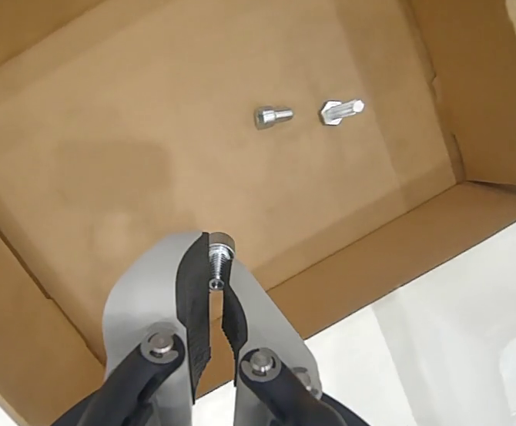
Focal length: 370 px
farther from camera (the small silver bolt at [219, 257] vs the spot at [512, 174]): spot at [512, 174]
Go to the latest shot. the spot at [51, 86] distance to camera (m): 0.21
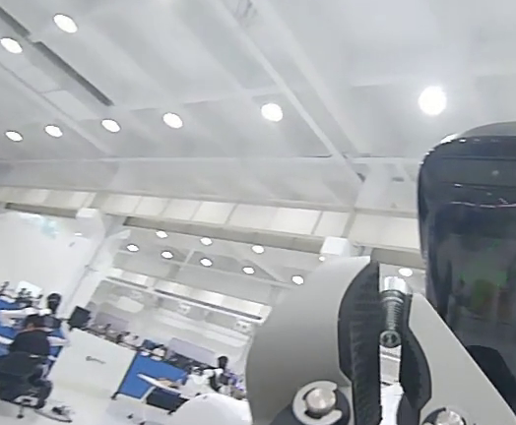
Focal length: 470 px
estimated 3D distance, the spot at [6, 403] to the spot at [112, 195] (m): 3.66
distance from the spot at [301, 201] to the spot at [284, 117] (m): 1.63
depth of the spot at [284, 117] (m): 5.67
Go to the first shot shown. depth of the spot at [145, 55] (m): 0.22
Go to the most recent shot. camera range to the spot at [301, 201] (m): 6.99
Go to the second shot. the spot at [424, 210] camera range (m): 0.40
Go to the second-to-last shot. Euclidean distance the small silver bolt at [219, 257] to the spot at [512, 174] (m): 0.20
